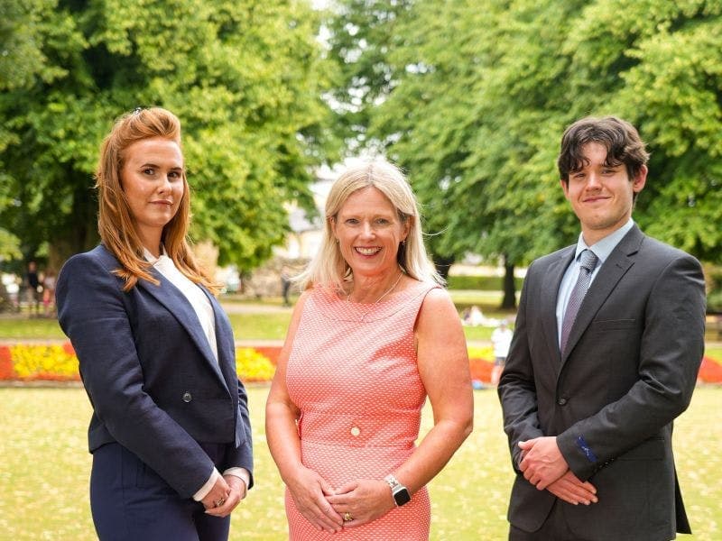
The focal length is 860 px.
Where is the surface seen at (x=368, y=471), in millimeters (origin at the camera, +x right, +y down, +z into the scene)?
(31, 815, 3488)

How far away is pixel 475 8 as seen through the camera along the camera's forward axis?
33.6 m

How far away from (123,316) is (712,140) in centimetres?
2264

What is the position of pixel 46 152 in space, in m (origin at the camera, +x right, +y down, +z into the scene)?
(-8.85, -3.31, 24.17)

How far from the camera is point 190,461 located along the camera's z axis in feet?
10.9

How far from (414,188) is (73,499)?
89.6 ft

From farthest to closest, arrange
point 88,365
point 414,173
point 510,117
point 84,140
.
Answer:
point 414,173
point 510,117
point 84,140
point 88,365

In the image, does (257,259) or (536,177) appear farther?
(257,259)

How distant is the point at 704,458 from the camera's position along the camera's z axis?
11031mm

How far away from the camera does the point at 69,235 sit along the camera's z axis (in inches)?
1113

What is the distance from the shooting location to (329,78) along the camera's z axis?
1377 inches

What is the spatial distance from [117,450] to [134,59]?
23.1m

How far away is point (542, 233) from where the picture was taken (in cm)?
2727

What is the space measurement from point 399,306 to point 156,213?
3.58 ft

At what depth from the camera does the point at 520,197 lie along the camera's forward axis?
28844 mm

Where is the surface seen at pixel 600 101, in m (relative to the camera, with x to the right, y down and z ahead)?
(7.08, -5.00, 25.41)

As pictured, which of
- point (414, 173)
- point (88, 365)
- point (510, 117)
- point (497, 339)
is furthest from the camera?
point (414, 173)

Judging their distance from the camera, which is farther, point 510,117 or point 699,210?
point 510,117

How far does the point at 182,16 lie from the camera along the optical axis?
24.0 m

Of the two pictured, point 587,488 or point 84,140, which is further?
point 84,140

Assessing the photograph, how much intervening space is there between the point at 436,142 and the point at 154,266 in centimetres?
3063

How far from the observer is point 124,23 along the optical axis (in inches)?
897

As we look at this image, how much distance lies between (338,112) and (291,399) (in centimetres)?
3750
